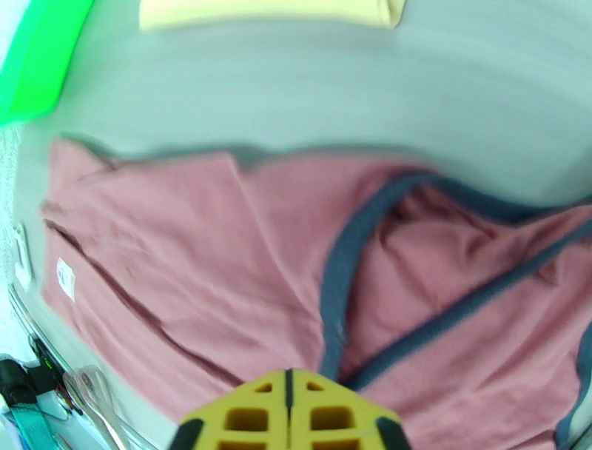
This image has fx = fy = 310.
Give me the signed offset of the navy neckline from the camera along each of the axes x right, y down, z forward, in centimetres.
(3.0, 2.1, 17.2)

